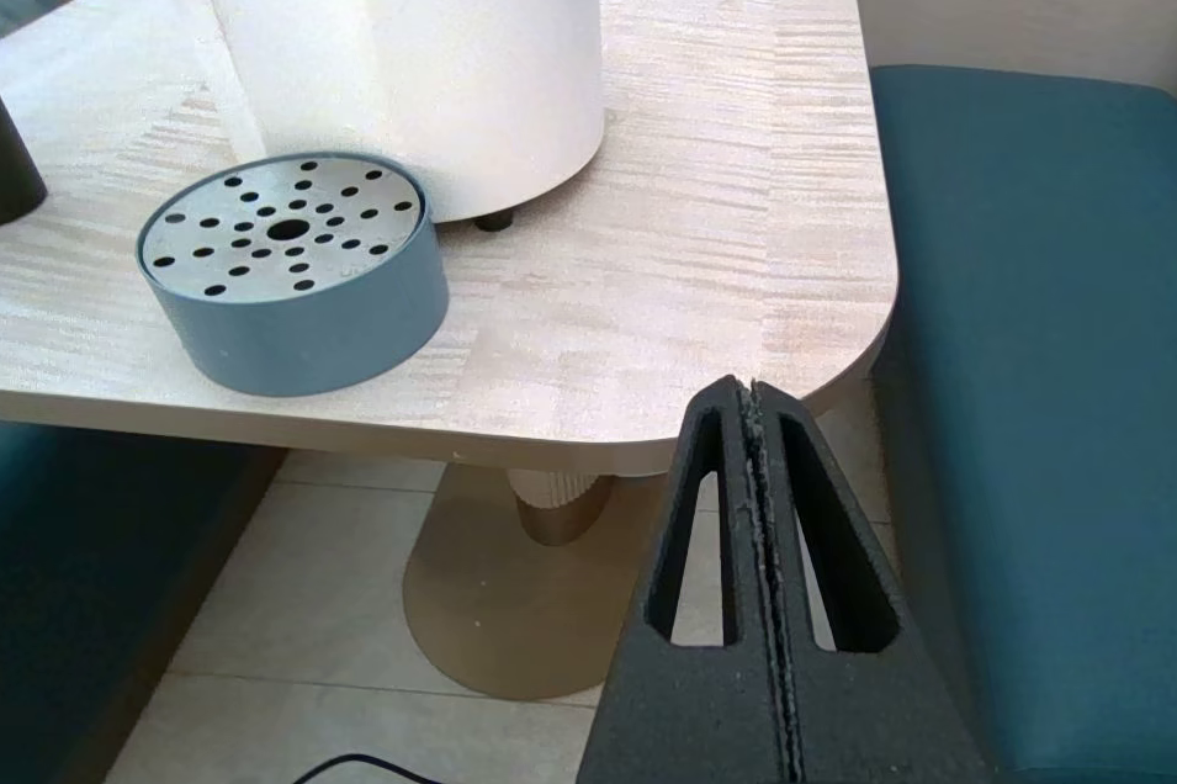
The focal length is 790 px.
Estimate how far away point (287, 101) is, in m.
0.365
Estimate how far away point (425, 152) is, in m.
0.382
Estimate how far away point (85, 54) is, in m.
0.614
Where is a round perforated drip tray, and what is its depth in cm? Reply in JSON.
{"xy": [287, 252], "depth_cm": 32.9}
